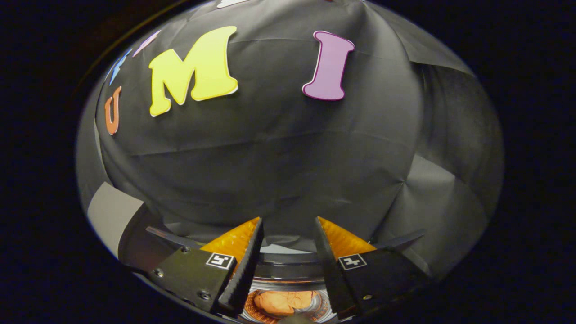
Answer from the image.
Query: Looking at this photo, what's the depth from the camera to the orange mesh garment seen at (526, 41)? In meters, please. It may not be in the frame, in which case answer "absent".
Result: absent
